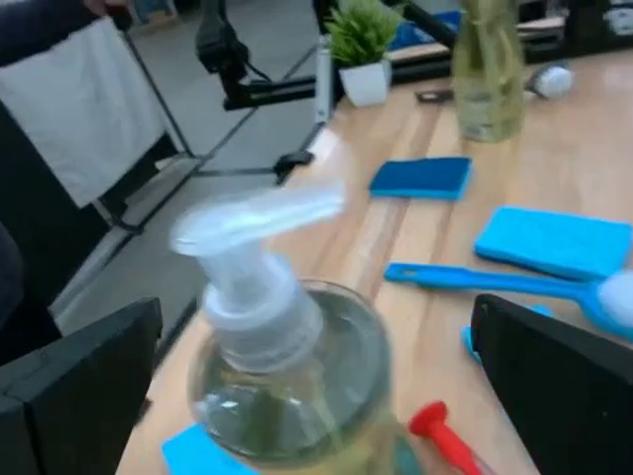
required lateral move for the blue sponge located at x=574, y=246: Right
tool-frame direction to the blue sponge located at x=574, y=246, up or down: Down
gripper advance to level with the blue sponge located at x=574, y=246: 0.221 m
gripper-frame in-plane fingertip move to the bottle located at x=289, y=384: Left: 0.006 m and down: 0.021 m
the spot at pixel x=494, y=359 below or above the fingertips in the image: Below
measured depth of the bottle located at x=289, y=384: 0.113 m
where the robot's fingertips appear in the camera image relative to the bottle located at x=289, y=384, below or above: Above
